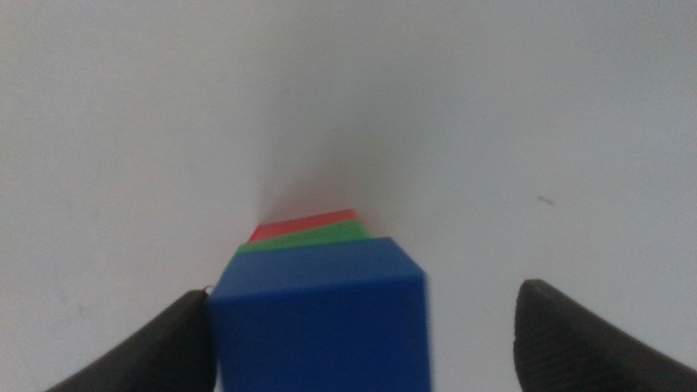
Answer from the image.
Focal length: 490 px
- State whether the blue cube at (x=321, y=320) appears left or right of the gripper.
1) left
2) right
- 1) left
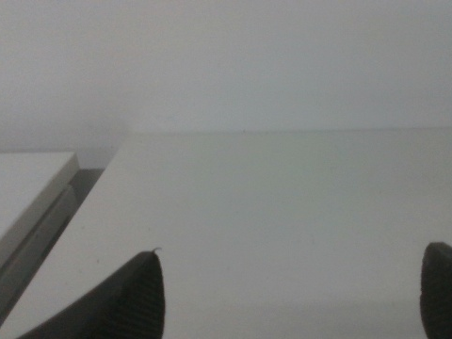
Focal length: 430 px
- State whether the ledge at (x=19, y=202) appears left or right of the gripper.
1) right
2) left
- 2) left
